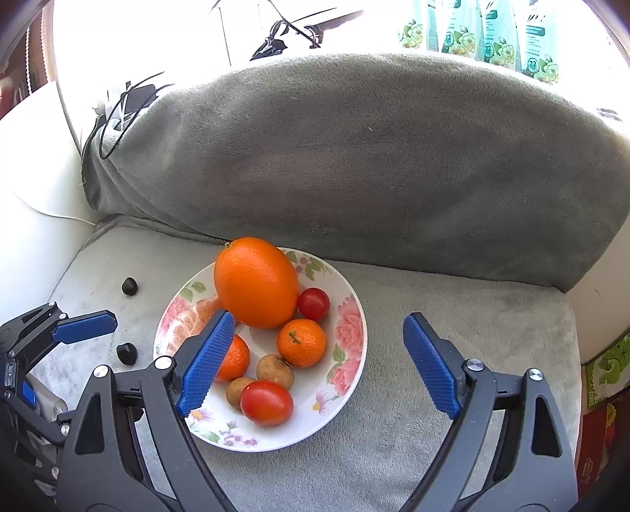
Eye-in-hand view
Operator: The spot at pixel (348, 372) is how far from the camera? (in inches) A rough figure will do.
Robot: 6 in.
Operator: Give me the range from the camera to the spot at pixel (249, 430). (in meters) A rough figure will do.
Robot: 0.12 m.
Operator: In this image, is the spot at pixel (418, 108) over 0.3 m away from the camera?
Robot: No.
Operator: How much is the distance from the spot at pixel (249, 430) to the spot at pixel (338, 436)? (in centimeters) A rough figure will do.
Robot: 6 cm.
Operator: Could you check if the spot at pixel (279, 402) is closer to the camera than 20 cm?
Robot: Yes.
